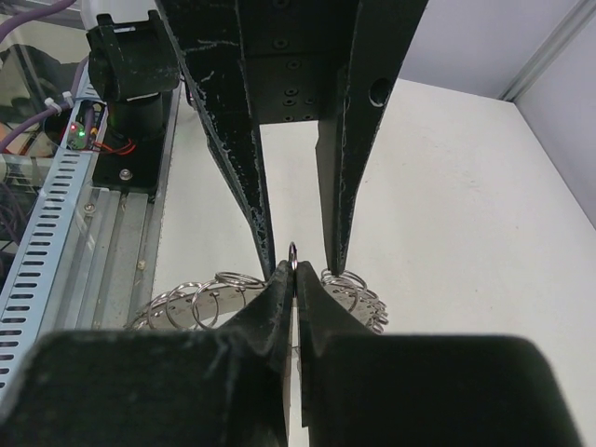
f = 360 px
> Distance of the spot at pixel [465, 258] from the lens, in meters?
0.499 m
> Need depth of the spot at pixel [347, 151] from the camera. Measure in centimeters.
12.8 cm
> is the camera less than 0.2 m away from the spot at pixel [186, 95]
no
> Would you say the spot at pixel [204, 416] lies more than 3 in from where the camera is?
no
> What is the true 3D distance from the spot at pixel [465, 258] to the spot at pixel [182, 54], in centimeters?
48.5 cm
